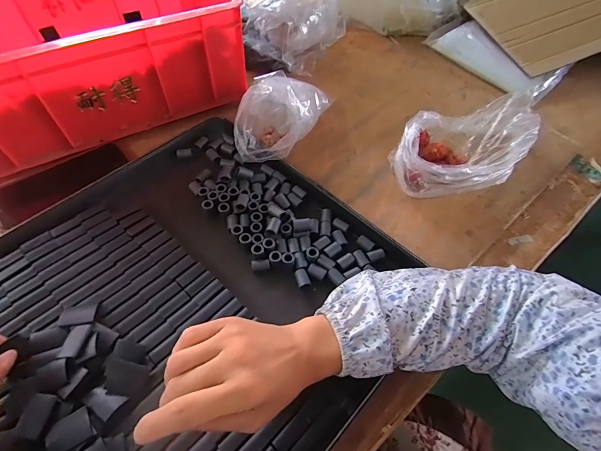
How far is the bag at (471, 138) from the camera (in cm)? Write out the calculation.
Edges: (389, 161), (539, 133)
Real size ≈ 21.3 cm
Size in the image = sqrt((539 - 389)^2 + (161 - 133)^2) = 153 px
Focal length ≈ 350 px
Depth = focal length * real size / size in the image = 350 * 21.3 / 153 = 48.7 cm
